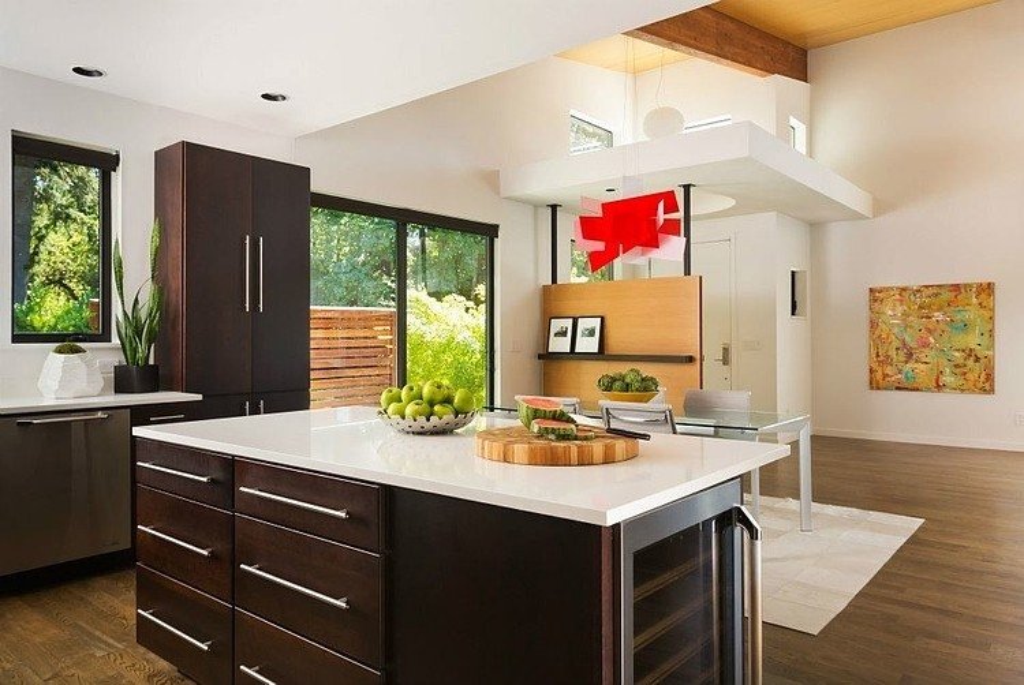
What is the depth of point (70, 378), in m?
3.88
